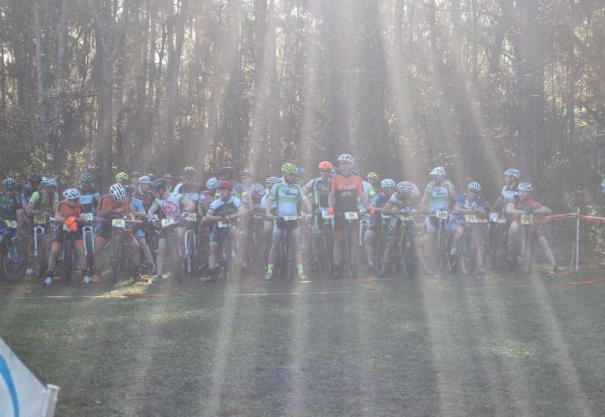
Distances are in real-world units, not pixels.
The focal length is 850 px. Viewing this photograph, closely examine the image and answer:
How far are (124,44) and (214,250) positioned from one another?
83.6 feet

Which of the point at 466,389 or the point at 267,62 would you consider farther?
the point at 267,62

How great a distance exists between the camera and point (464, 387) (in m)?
6.92

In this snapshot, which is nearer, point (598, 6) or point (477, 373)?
point (477, 373)

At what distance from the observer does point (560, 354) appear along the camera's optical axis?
821cm

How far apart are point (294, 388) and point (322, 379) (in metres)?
0.37

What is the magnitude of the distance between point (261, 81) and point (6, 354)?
2975 centimetres

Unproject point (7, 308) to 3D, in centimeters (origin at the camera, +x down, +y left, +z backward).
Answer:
(136, 401, -1157)

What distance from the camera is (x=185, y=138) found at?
4006 centimetres

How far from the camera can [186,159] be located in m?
38.0

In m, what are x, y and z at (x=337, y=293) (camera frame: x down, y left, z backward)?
(1.32, -0.54, -13.20)

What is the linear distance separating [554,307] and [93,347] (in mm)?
6105

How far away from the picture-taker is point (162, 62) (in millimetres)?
45875

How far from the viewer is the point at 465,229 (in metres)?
16.2

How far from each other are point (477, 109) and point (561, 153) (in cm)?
315

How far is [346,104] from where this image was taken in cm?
2669

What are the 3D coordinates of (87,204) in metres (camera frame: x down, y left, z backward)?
(-0.07, 4.17, -16.52)

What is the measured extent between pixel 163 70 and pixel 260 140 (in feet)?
52.0

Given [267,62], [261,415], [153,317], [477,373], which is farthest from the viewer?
[267,62]

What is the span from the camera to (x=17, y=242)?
15203mm

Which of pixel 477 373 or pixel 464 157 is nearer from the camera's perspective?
pixel 477 373

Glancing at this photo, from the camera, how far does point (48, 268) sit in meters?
14.7

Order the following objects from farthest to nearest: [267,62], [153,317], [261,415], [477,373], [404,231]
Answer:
[267,62], [404,231], [153,317], [477,373], [261,415]
